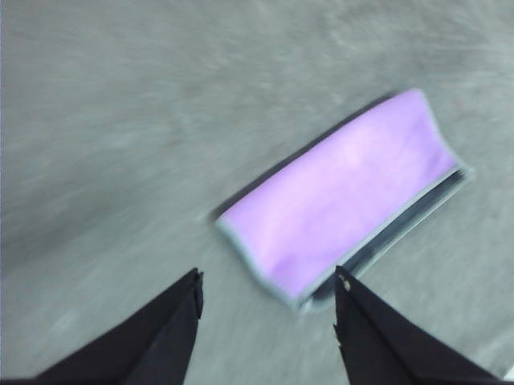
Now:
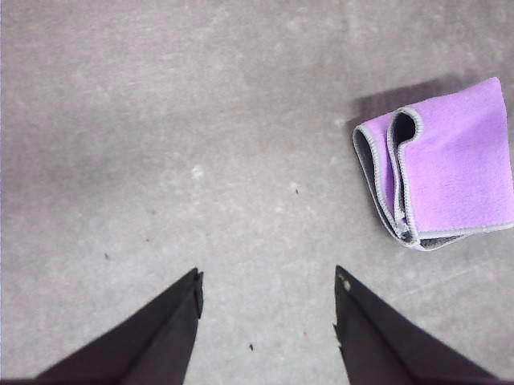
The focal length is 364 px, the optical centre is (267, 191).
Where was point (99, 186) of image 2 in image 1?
out of view
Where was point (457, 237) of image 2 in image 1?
hidden
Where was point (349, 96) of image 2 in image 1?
[203, 190]
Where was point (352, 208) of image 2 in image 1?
[239, 295]
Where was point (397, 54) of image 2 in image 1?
[237, 134]
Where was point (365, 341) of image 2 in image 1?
on the gripper
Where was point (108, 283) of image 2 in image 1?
out of view
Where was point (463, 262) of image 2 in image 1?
hidden
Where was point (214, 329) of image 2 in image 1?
out of view
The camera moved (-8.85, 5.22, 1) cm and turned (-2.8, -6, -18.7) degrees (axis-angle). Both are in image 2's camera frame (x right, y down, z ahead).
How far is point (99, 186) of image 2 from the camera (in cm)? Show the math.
In image 1: out of view, so can't triangulate
Depth ≈ 25.9 cm
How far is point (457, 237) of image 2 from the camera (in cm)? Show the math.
In image 1: hidden, so can't triangulate
Depth ≈ 32.1 cm
